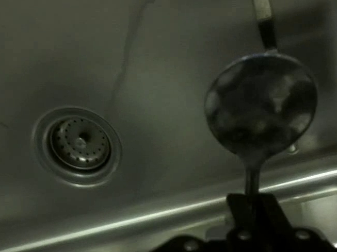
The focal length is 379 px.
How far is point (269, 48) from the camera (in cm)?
39.9
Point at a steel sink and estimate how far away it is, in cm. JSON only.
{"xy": [168, 146], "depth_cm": 47.3}
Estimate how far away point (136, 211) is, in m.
0.523
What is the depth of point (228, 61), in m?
0.410
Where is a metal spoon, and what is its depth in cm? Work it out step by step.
Location: (260, 104)
Endpoints: (226, 148), (295, 59)
Span in pixels = sqrt((295 - 226)^2 + (148 - 59)^2) = 113 px
True span: about 4.5 cm
Distance from the camera = focal length * true span / span in pixels = 379 * 4.5 / 113 = 15.1 cm
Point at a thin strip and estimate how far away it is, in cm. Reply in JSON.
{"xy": [262, 12], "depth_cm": 38.0}
